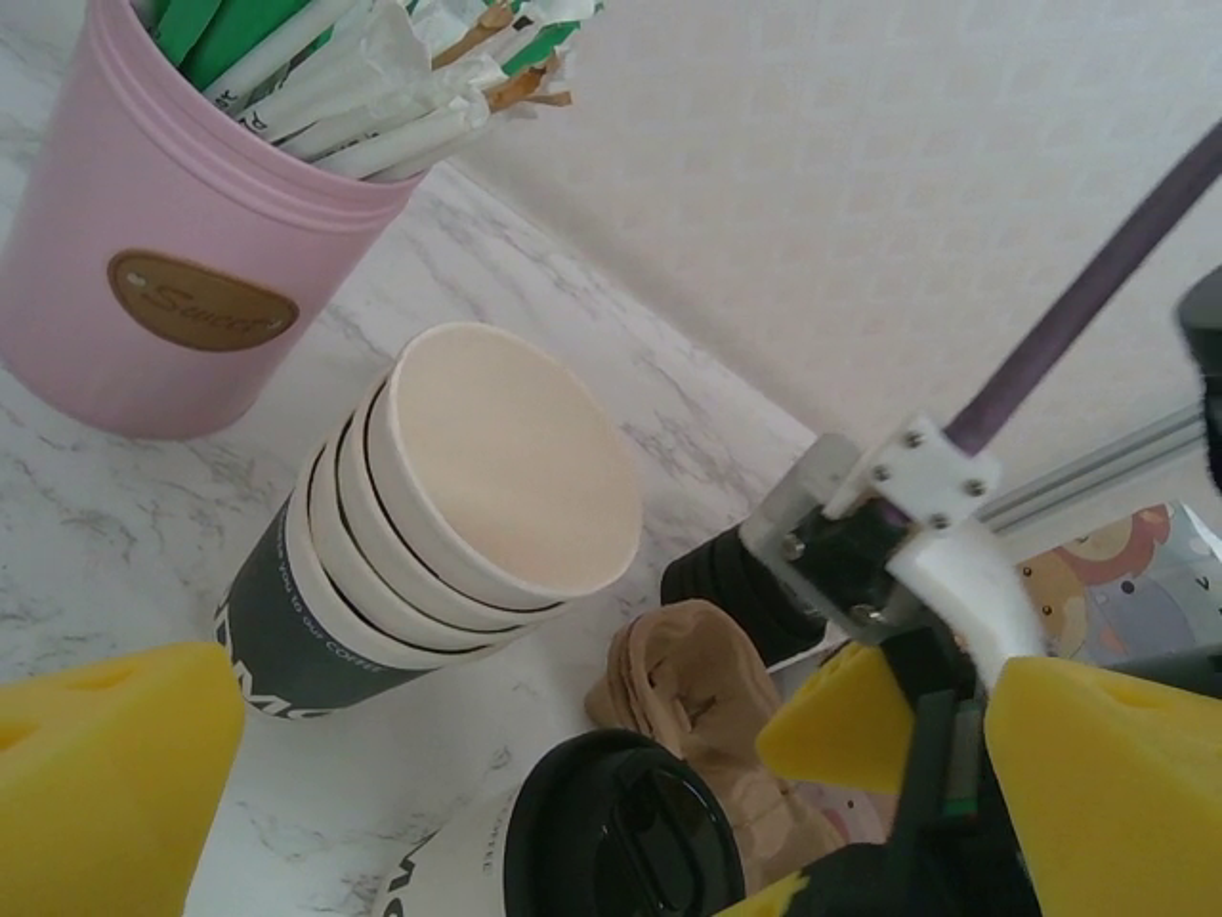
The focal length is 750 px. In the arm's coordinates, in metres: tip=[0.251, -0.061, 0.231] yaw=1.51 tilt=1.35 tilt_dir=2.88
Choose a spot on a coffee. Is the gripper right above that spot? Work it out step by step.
Coffee: at (615, 841)
Spot straight below the gripper: below the picture
Offset right in the picture ≈ 0.093 m
Offset up in the picture ≈ 0.021 m
Picture right, in the arm's axes = (cos(yaw), sin(yaw)) = (cos(1.51), sin(1.51)) = (0.061, 0.998)
Picture up, in the arm's axes = (-sin(yaw), cos(yaw)) = (-0.998, 0.061)
Move = offset right · picture right + offset up · picture up = 0.093 · (0.061, 0.998) + 0.021 · (-0.998, 0.061) = (-0.015, 0.094) m
New position = tip + move = (0.251, -0.061) + (-0.015, 0.094) = (0.236, 0.033) m
Distance to move = √((-0.015)² + 0.094²) = 0.095 m
Lined up (within 0.02 m)? 0.095 ≥ 0.02, so no
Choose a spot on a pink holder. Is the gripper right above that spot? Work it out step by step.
Pink holder: at (163, 268)
Spot straight below the gripper: below the picture
Offset right in the picture ≈ -0.079 m
Offset up in the picture ≈ 0.157 m
Picture right, in the arm's axes = (cos(yaw), sin(yaw)) = (cos(1.51), sin(1.51)) = (0.061, 0.998)
Picture up, in the arm's axes = (-sin(yaw), cos(yaw)) = (-0.998, 0.061)
Move = offset right · picture right + offset up · picture up = -0.079 · (0.061, 0.998) + 0.157 · (-0.998, 0.061) = (-0.162, -0.069) m
New position = tip + move = (0.251, -0.061) + (-0.162, -0.069) = (0.089, -0.130) m
Distance to move = √((-0.162)² + (-0.069)²) = 0.176 m
Lined up (within 0.02 m)? 0.176 ≥ 0.02, so no
